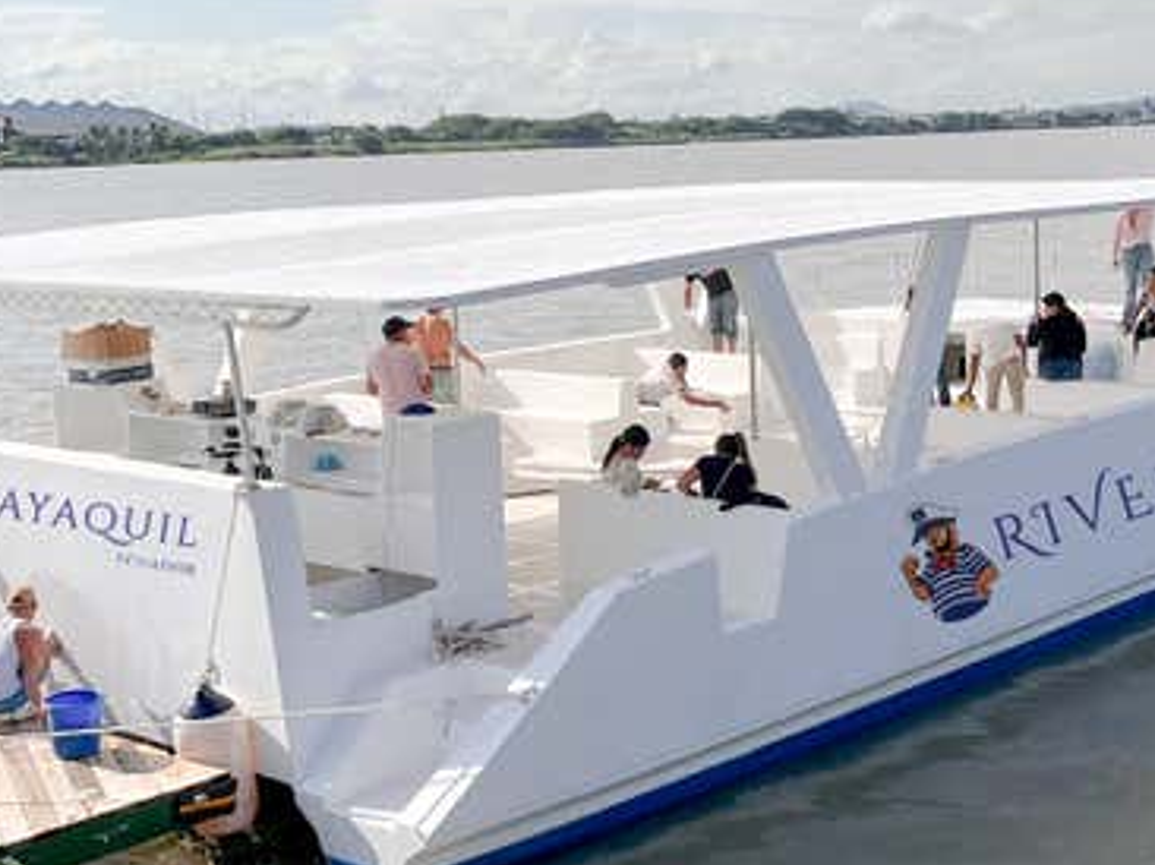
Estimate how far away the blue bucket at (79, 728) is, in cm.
864.8
